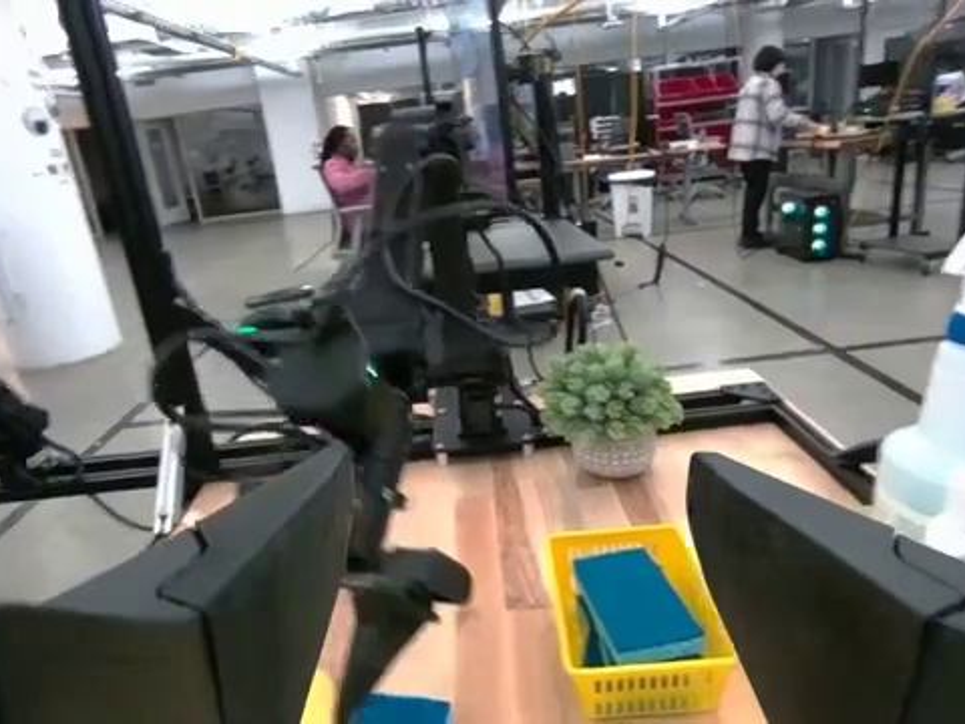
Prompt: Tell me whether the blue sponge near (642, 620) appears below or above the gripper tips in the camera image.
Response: Below.

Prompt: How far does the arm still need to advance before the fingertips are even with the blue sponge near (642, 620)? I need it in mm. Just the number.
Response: 272

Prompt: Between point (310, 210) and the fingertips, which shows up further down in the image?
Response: The fingertips.

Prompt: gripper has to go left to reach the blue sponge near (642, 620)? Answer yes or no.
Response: No.

